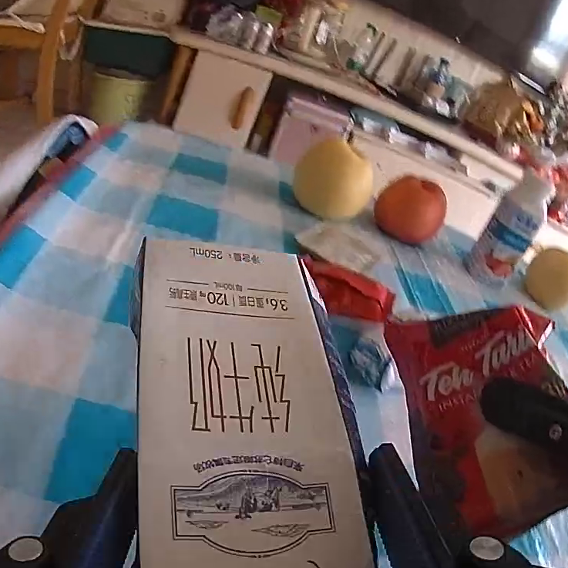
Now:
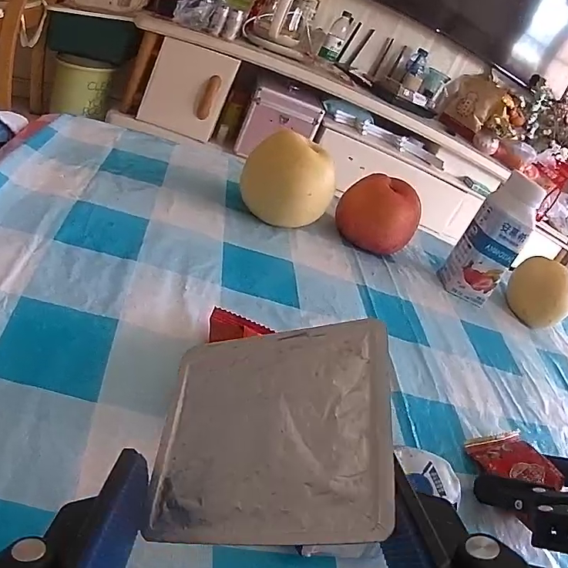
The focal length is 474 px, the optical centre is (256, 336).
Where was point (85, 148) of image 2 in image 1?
[155, 150]
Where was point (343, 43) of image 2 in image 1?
[368, 54]
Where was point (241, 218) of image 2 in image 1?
[294, 211]
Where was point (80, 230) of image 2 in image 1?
[165, 216]
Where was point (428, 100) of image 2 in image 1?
[450, 108]
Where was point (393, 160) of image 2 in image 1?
[419, 166]
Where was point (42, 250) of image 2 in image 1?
[137, 231]
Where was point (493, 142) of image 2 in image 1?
[514, 148]
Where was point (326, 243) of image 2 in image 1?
[367, 234]
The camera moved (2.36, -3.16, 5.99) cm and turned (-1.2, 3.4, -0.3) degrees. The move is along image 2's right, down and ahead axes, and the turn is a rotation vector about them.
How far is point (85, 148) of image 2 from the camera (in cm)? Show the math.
Same point in image 1: (155, 150)
Lens distortion: too large to triangulate
Depth ≈ 37.7 cm
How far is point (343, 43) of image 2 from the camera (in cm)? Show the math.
Same point in image 1: (368, 54)
Lens distortion: too large to triangulate
Depth ≈ 137.6 cm
